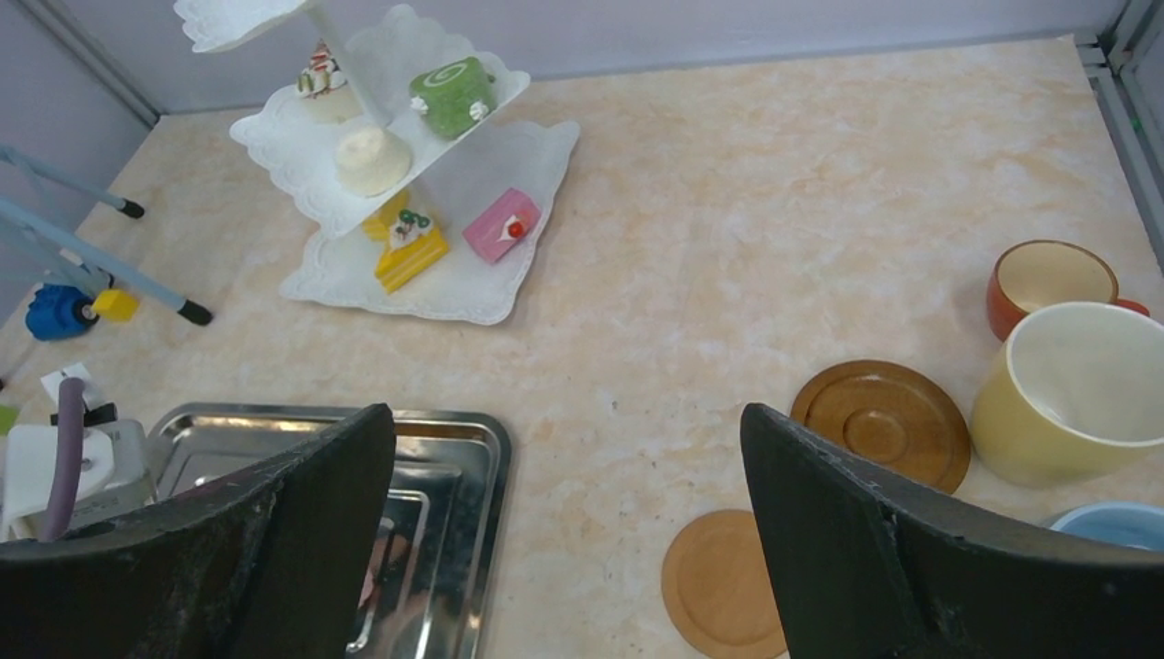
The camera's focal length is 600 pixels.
Prompt: In the real world, how wide is the cream pastry located at <371, 158>? [inches]
Response: 2.2 in

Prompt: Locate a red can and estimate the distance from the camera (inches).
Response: No red can in view

Prompt: Any pink pastry in view?
Response: Yes

Prompt: What's the camera's distance to the yellow pastry? [inches]
Response: 21.4 in

